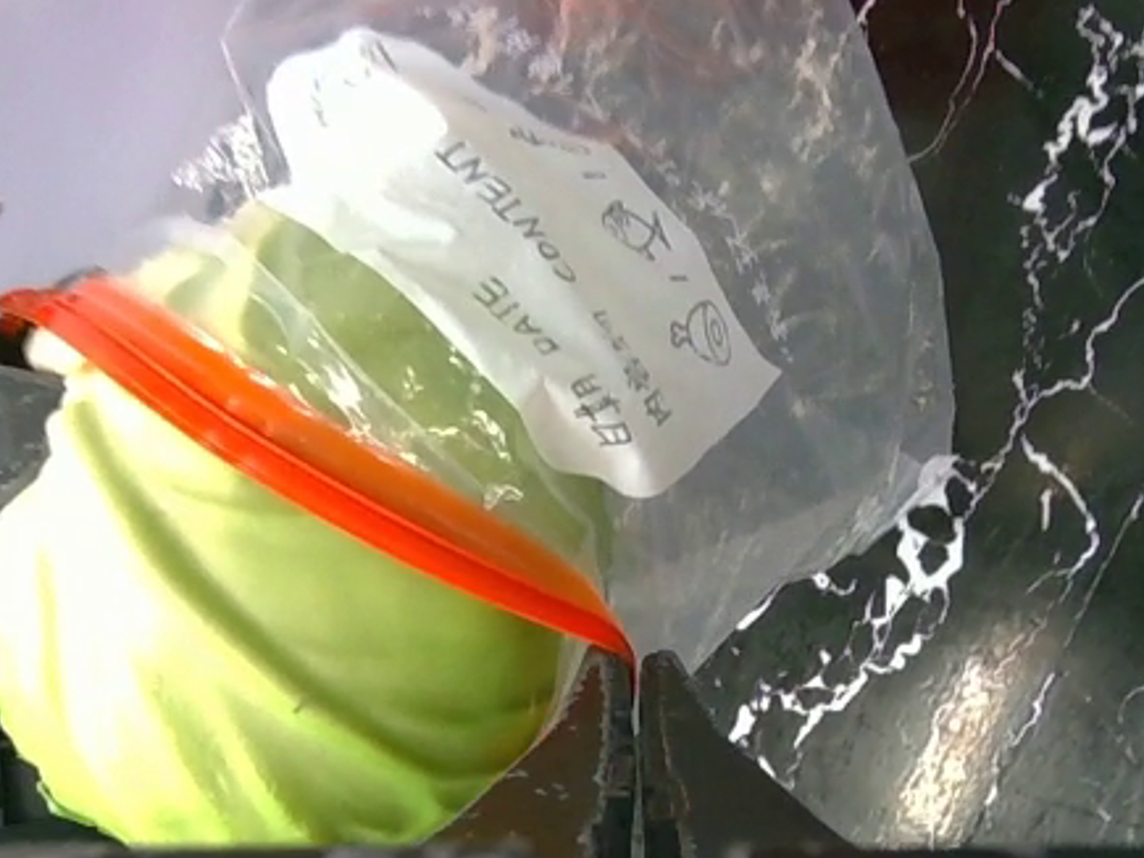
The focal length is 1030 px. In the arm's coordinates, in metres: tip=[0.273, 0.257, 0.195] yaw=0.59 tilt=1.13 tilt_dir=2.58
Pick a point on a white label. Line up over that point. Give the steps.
White label: at (543, 240)
Where the gripper would land: (1081, 656)
Gap right in the image ≈ -0.001 m
Gap up in the image ≈ 0.060 m
Image right, in the arm's axes = (cos(yaw), sin(yaw)) = (cos(0.59), sin(0.59)) = (0.831, 0.556)
Image up, in the arm's axes = (-sin(yaw), cos(yaw)) = (-0.556, 0.831)
Move = gap right × image right + gap up × image up = -0.001 × (0.831, 0.556) + 0.060 × (-0.556, 0.831) = (-0.034, 0.049) m
New position = tip + move = (0.273, 0.257) + (-0.034, 0.049) = (0.239, 0.306) m
Distance to move = √((-0.034)² + 0.049²) = 0.060 m
Lined up already (within 0.02 m)? 0.060 ≥ 0.02, so no
